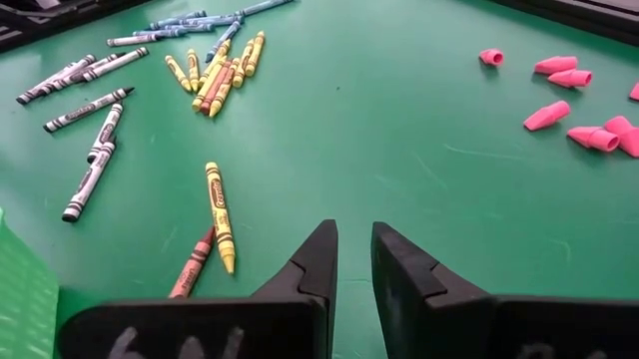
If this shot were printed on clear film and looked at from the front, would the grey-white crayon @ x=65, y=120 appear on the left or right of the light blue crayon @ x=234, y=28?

left

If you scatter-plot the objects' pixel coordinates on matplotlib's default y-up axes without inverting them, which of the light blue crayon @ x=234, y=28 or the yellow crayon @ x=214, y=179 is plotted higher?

the yellow crayon

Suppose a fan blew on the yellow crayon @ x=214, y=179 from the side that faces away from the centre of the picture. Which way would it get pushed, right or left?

right

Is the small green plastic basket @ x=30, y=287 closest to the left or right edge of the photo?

left

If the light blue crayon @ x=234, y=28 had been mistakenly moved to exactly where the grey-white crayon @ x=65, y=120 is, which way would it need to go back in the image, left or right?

right

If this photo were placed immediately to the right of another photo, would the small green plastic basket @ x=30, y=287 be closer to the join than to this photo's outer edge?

yes

